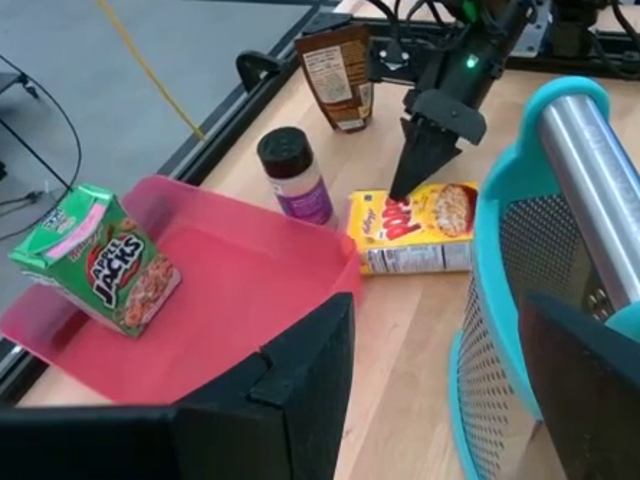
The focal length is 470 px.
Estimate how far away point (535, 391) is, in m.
0.097
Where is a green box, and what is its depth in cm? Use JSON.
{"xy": [88, 255], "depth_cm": 35.7}
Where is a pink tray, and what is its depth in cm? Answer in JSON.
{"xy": [263, 263], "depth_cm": 45.2}
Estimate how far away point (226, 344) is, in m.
0.407
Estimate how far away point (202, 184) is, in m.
0.546
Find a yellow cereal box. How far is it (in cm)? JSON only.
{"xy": [410, 234], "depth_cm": 39.5}
